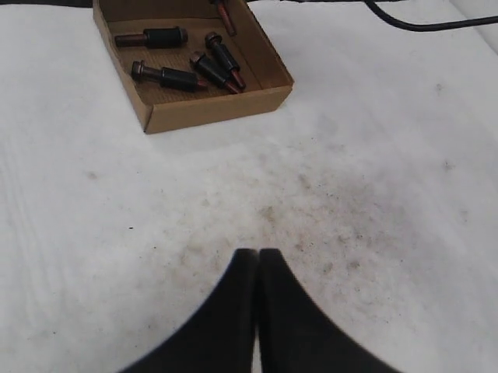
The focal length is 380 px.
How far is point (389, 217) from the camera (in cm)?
40.4
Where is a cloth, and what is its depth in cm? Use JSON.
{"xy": [373, 195], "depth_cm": 41.1}
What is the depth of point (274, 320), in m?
0.08
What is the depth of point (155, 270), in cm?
28.9
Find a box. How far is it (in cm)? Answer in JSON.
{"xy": [218, 108], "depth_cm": 35.9}
